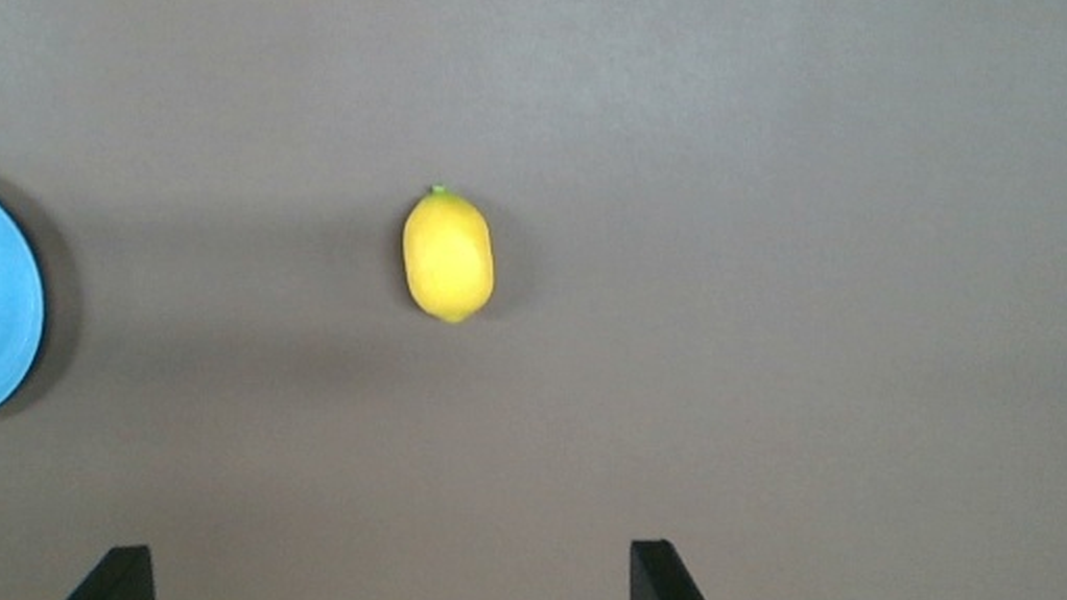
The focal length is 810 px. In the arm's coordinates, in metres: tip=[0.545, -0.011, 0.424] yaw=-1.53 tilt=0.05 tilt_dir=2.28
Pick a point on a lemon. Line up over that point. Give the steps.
Lemon: at (445, 243)
Where the gripper would land: (449, 266)
Offset right in the image: about -0.002 m
Offset up in the image: about 0.015 m
Image right, in the arm's axes = (cos(yaw), sin(yaw)) = (cos(-1.53), sin(-1.53)) = (0.041, -0.999)
Image up, in the arm's axes = (-sin(yaw), cos(yaw)) = (0.999, 0.041)
Move = offset right * image right + offset up * image up = -0.002 * (0.041, -0.999) + 0.015 * (0.999, 0.041) = (0.015, 0.003) m
Target = tip + move = (0.545, -0.011) + (0.015, 0.003) = (0.560, -0.008) m
Distance to move = sqrt(0.015^2 + 0.003^2) = 0.015 m
Lined up before the move (within 0.02 m)? 0.015 < 0.02, so yes
